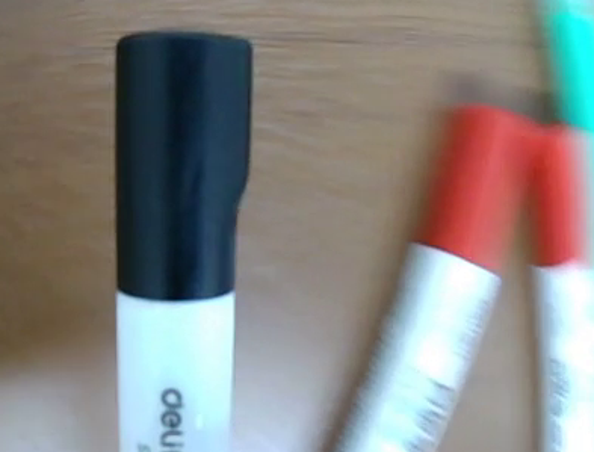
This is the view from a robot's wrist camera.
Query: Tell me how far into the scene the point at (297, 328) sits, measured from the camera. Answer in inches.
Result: Roughly 5.6in from the viewpoint.
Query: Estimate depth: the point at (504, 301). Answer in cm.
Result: 16.6cm, roughly.
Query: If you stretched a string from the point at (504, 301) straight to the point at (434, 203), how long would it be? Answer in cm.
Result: I'd say 3.7cm.
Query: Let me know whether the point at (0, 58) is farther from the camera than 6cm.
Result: Yes
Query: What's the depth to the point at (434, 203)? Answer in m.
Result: Close to 0.153m.
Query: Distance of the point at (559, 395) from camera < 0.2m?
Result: Yes
